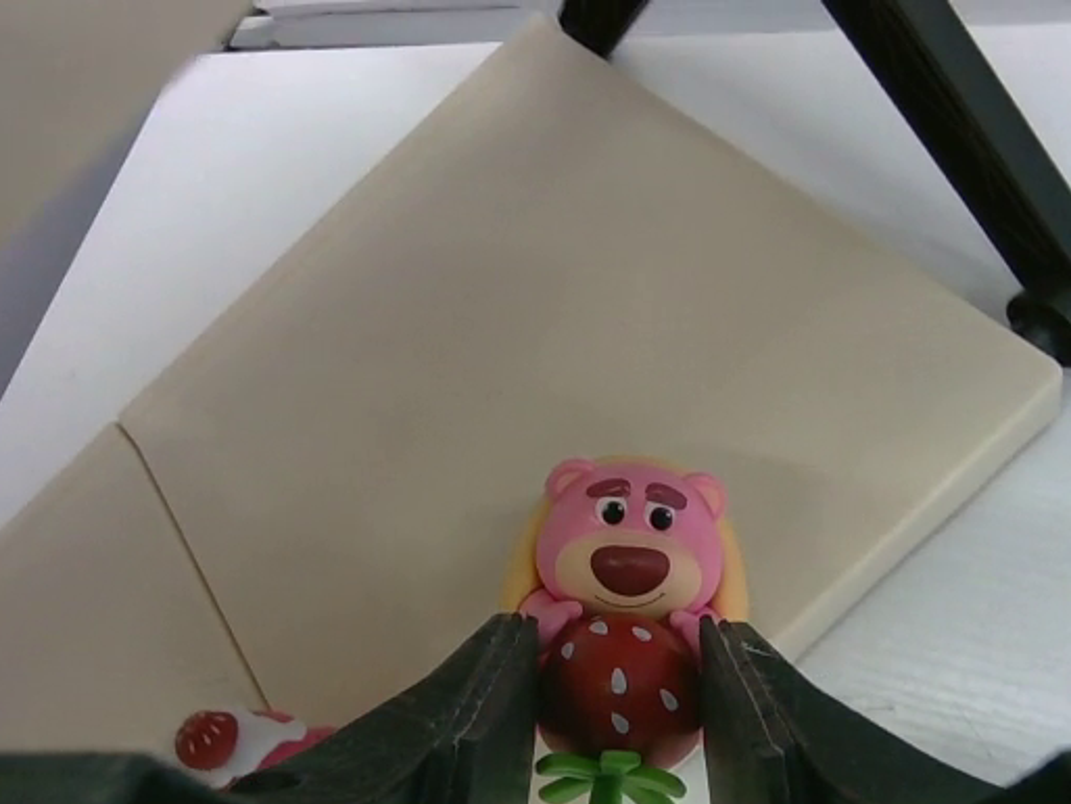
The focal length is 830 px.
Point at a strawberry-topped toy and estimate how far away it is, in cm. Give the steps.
Pixel: (625, 558)
Edge pixels: (554, 802), (673, 466)
Size in the image = √((673 − 554)² + (802 − 466)²) = 356 px
Actual size ≈ 6.8 cm
Depth = focal length × actual size ÷ size in the image = 830 × 6.8 ÷ 356 = 15.9 cm
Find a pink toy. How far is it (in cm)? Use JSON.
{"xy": [222, 746], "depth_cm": 18.0}
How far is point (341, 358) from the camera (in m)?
0.288
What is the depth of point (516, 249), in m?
0.278
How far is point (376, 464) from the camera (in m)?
0.268
